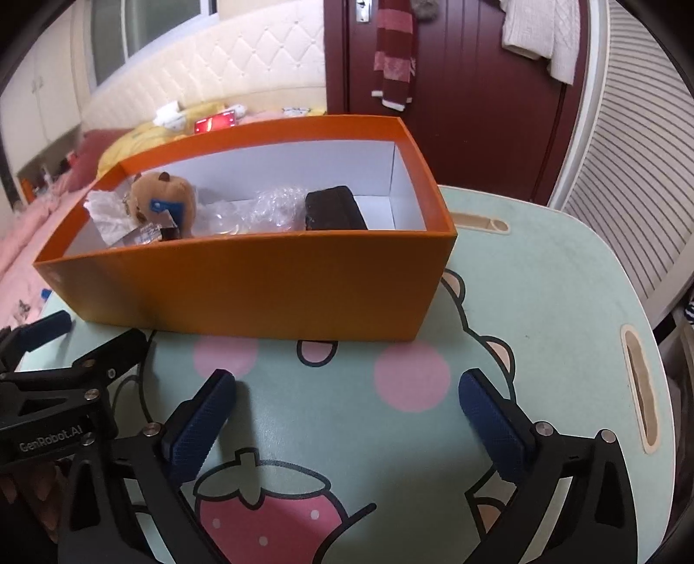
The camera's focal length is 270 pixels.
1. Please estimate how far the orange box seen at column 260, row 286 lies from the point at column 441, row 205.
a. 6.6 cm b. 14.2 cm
a
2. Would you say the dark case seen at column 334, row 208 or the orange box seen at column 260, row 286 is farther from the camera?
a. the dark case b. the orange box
a
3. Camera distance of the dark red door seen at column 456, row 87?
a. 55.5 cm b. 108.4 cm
a
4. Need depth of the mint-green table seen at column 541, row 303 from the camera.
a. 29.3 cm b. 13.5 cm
b
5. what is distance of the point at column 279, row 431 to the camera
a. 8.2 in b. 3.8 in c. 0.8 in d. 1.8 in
b
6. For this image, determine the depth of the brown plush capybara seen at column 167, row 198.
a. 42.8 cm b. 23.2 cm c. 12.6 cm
c
